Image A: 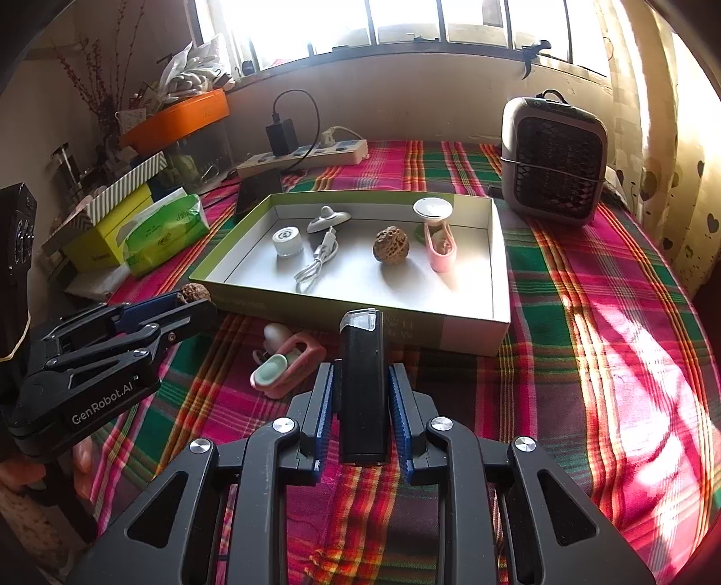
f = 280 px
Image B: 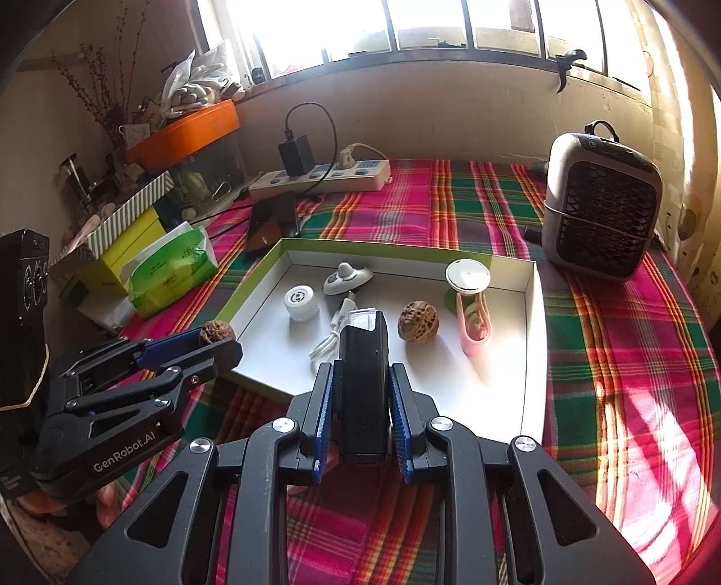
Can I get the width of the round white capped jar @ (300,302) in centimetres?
2.6 cm

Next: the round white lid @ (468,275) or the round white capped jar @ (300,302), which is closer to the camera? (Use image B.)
the round white lid

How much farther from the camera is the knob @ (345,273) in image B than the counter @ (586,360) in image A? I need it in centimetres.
9.2 cm

